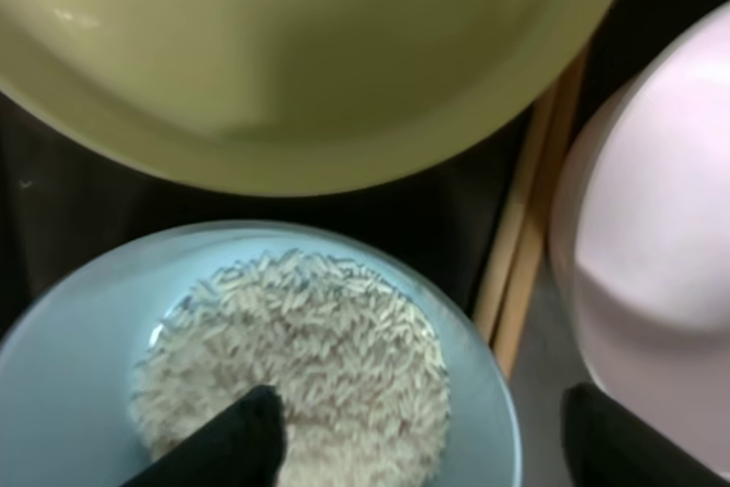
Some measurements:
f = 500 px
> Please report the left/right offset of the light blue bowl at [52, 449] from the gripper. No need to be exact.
Left by 10 cm
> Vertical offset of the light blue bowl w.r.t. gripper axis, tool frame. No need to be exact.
Down by 4 cm
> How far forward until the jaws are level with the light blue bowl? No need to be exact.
Approximately 2 cm
